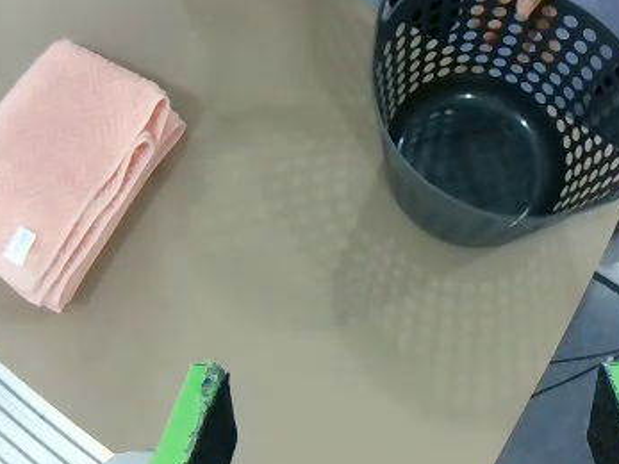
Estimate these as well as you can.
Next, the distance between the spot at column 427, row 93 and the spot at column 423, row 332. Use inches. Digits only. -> 10.3
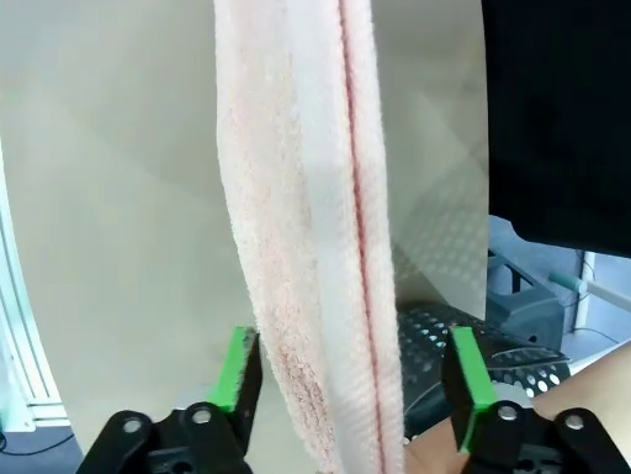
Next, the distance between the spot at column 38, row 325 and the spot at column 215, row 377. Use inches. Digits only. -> 9.1
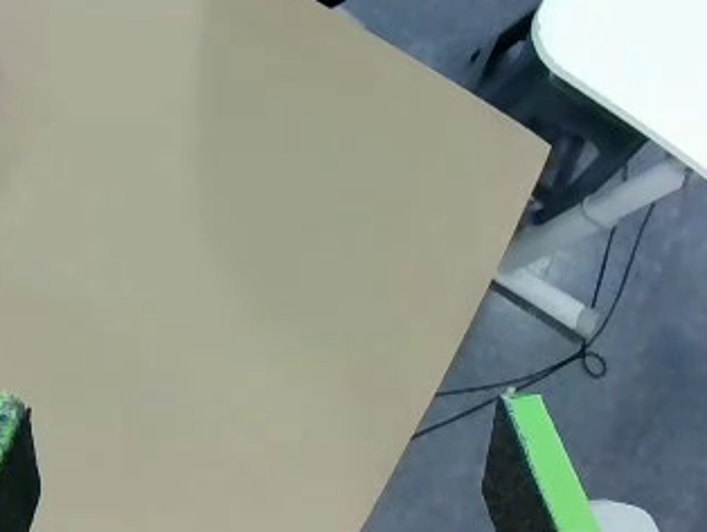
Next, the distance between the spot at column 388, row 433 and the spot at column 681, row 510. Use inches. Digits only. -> 52.7
